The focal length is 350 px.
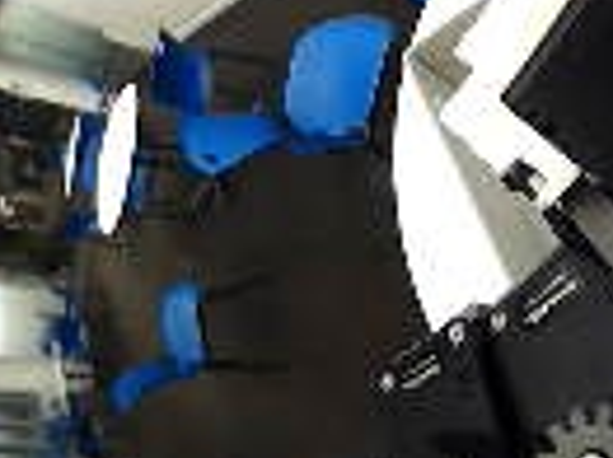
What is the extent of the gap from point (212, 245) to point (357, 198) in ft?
4.424

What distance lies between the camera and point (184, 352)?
186.8 cm

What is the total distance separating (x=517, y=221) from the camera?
1.183ft

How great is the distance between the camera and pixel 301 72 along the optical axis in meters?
1.196

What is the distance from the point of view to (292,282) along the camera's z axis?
2.003m

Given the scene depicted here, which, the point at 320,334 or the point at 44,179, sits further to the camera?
the point at 44,179

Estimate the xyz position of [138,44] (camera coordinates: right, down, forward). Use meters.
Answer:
(-2.095, -2.031, 3.644)

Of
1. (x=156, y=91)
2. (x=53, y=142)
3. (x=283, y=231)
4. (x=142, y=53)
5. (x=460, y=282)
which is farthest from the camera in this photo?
(x=53, y=142)

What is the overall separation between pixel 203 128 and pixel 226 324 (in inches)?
68.19

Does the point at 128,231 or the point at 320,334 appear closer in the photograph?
the point at 320,334

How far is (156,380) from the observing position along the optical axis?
1609mm

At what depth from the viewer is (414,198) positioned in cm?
53.3

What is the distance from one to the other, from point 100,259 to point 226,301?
11.799 ft

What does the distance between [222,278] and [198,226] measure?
514 mm

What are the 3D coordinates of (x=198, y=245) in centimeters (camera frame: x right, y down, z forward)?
(-82.9, 15.1, 279.8)

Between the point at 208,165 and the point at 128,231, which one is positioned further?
the point at 128,231

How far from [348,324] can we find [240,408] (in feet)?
3.868

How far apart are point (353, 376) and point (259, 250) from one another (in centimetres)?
91.7

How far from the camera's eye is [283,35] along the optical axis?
2.109m

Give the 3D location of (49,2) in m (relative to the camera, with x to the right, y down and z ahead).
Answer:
(-2.842, -2.073, 2.759)

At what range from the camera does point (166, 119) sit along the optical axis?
128.25 inches

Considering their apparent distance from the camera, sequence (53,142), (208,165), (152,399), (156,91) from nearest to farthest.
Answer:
1. (208,165)
2. (156,91)
3. (152,399)
4. (53,142)

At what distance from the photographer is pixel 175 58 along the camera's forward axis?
5.262 ft
